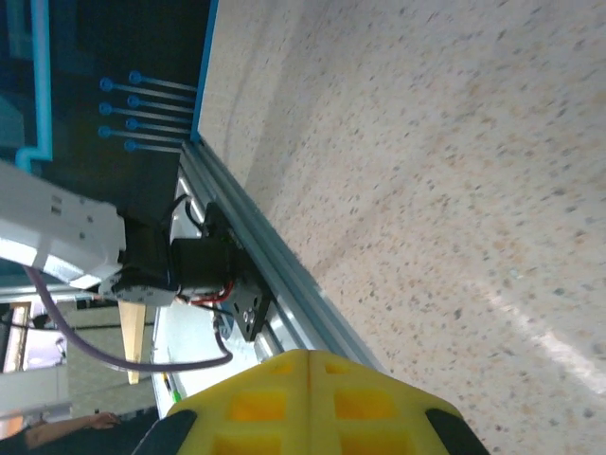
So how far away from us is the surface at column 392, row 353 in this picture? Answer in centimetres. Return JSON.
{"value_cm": 22.3}
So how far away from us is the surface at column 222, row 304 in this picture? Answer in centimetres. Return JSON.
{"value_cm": 47.5}
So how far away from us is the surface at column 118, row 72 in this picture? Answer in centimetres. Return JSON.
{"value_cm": 56.3}
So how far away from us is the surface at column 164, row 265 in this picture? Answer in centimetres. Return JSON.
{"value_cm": 35.7}
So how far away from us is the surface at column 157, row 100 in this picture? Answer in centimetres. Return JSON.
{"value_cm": 60.8}
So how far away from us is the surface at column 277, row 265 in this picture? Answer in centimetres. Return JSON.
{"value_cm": 35.1}
